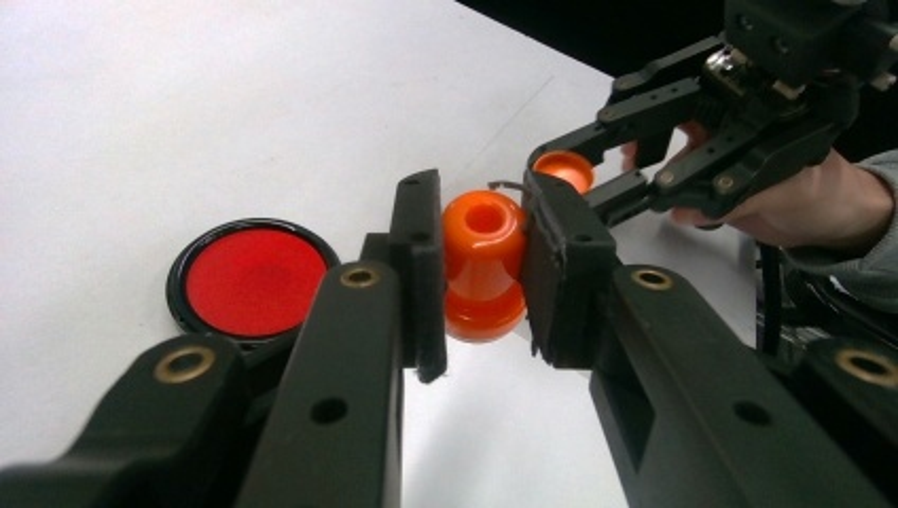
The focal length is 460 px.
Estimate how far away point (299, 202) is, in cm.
24.0
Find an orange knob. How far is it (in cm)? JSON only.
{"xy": [481, 216], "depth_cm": 10.5}
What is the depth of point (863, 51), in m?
0.173
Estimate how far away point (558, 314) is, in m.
0.084
